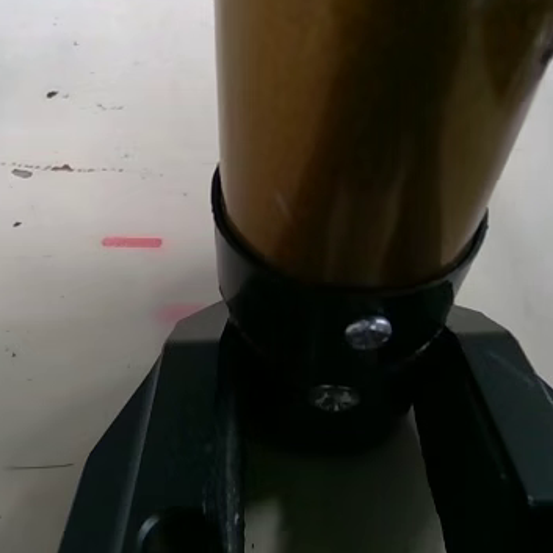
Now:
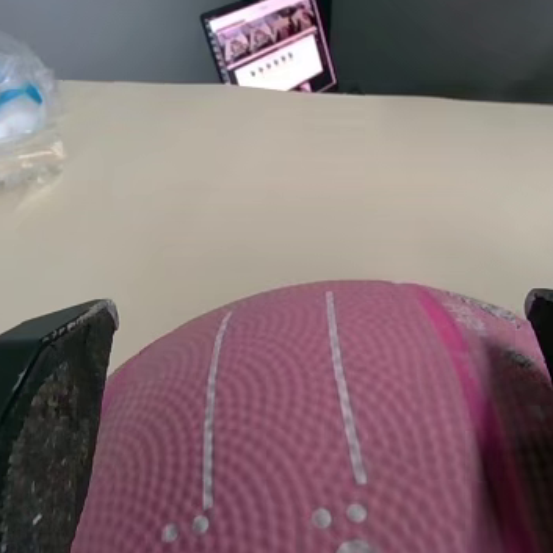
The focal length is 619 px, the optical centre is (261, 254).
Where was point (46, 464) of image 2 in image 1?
on the gripper
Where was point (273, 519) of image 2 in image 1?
moved
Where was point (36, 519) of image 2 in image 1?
on the gripper
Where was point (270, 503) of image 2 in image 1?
moved
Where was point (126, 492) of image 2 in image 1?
moved
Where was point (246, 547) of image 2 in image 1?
moved
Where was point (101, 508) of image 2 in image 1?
moved
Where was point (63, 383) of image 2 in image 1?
on the gripper
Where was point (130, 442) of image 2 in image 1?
moved
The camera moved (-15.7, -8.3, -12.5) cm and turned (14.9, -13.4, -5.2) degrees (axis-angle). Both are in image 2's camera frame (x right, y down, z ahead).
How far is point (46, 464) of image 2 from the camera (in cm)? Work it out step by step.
Match in image 1: it moves with the camera, so can't triangulate
Depth ≈ 7.2 cm
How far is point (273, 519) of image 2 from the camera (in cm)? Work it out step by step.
Match in image 1: it moved, so can't triangulate
Depth ≈ 7.6 cm
